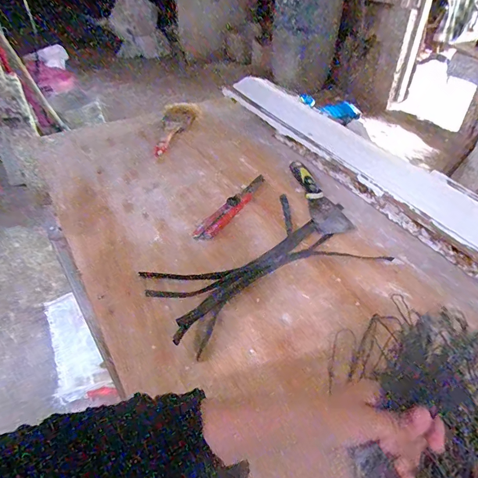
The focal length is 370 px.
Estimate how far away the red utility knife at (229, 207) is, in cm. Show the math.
Edges: (196, 239), (263, 176)
Real size across the line of sight ≈ 15.1 cm
Size in pixels = √((263 − 196)² + (239 − 176)²) = 92 px
Distance from the camera = focal length × real size / size in pixels = 370 × 15.1 / 92 = 60.7 cm
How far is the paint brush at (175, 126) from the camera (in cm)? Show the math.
Edges: (199, 107), (154, 154)
Real size across the line of sight ≈ 13.9 cm
Size in pixels = √((199 − 154)² + (154 − 107)²) = 65 px
Distance from the camera = focal length × real size / size in pixels = 370 × 13.9 / 65 = 79.1 cm
